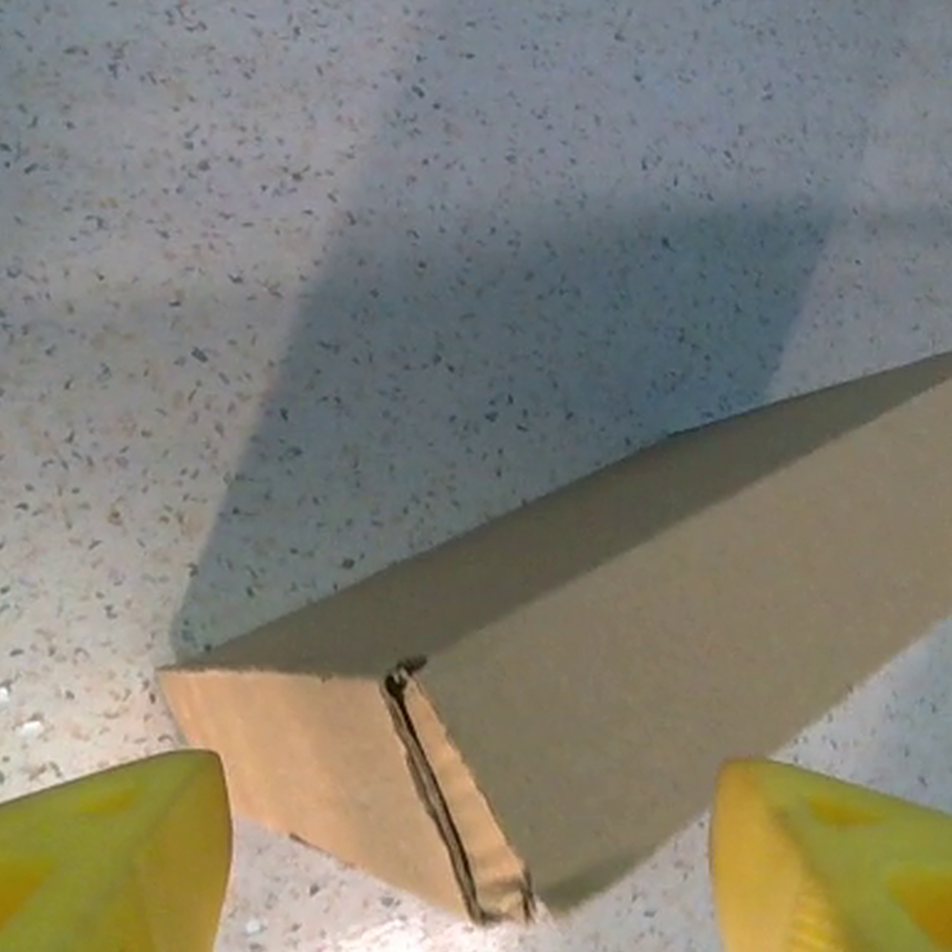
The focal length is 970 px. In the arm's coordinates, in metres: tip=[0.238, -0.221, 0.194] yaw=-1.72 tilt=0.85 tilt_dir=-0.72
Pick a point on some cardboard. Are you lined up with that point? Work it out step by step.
Cardboard: at (514, 710)
Spot straight below the gripper: (98, 714)
Gap right in the image ≈ 0.030 m
Gap up in the image ≈ 0.007 m
Image right, in the arm's axes = (cos(yaw), sin(yaw)) = (cos(-1.72), sin(-1.72)) = (-0.149, -0.989)
Image up, in the arm's axes = (-sin(yaw), cos(yaw)) = (0.989, -0.149)
Move = gap right × image right + gap up × image up = 0.030 × (-0.149, -0.989) + 0.007 × (0.989, -0.149) = (0.002, -0.031) m
Target = tip + move = (0.238, -0.221) + (0.002, -0.031) = (0.240, -0.252) m
Length of the move = √(0.002² + (-0.031)²) = 0.031 m
Lined up (within 0.02 m)? 0.031 ≥ 0.02, so no
